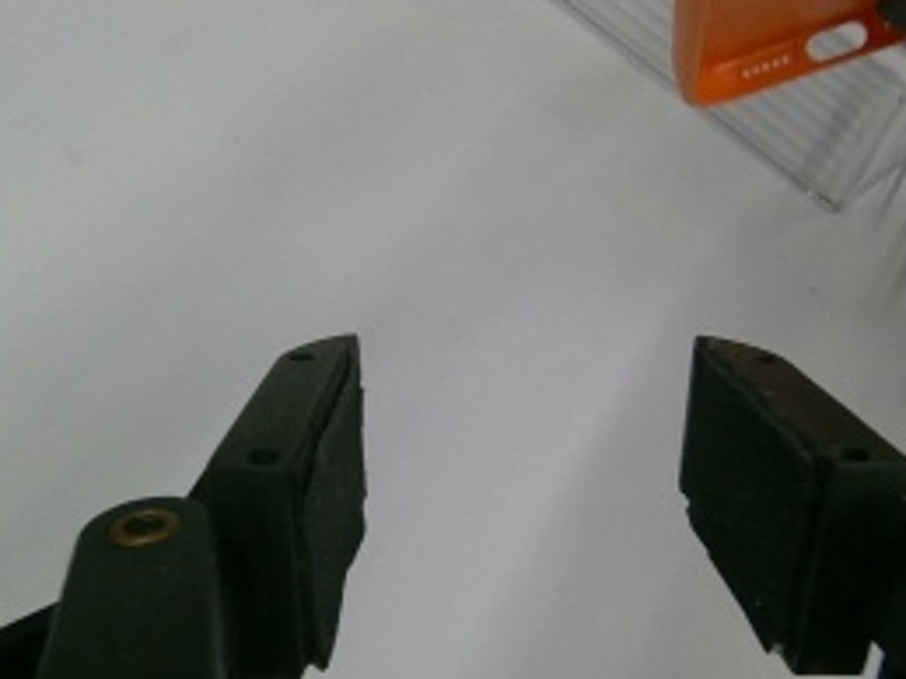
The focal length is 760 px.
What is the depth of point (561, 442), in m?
0.260
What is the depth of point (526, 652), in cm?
23.6
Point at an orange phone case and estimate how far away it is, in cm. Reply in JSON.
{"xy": [750, 22], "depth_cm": 15.4}
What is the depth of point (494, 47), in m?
0.304
